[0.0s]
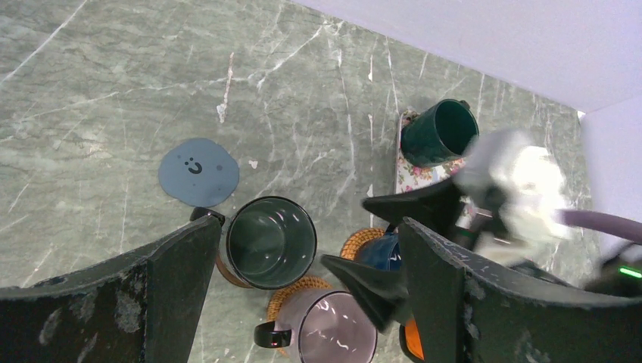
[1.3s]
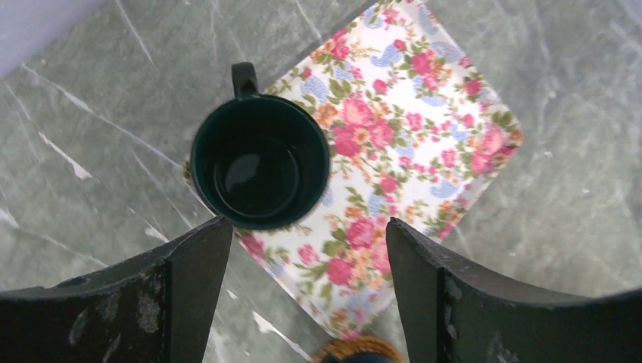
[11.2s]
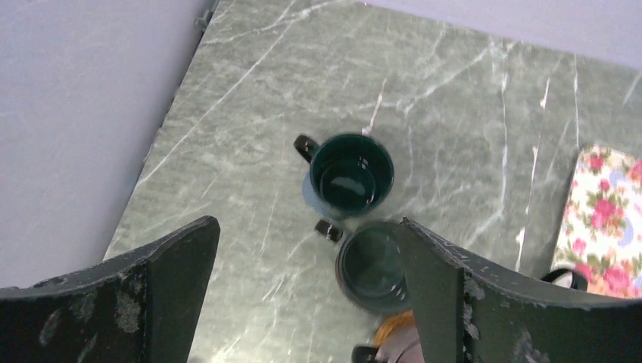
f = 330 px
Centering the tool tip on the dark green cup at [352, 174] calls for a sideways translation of 4.6 cm right.
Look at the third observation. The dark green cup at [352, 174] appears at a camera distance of 42.8 cm.
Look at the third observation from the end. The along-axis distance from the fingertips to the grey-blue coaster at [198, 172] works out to 17.4 cm.
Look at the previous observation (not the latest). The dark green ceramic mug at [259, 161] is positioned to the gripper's left.
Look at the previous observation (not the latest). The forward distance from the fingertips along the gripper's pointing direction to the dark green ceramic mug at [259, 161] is 11.5 cm.
